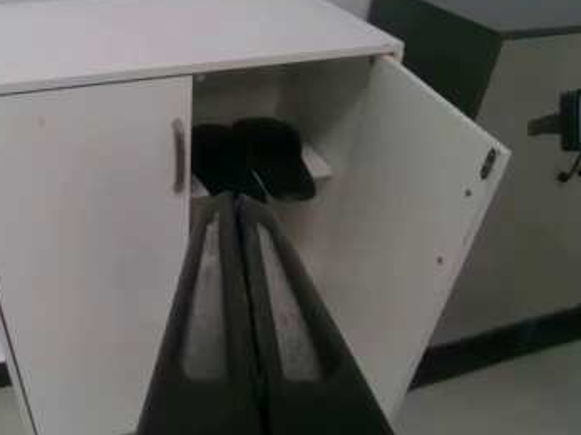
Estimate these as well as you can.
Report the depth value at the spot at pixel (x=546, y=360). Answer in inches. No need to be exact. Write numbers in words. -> fifty-four inches
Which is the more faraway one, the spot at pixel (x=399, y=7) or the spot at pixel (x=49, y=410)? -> the spot at pixel (x=399, y=7)
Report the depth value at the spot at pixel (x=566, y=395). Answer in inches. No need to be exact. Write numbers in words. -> fifty-two inches
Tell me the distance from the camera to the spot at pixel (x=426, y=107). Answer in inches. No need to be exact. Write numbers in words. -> twenty-four inches
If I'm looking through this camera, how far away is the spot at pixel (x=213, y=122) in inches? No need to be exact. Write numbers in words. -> thirty-five inches
